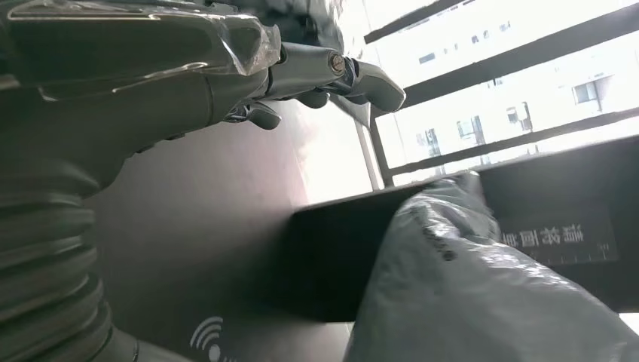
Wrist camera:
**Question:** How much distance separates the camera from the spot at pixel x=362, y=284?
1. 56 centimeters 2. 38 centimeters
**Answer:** 2

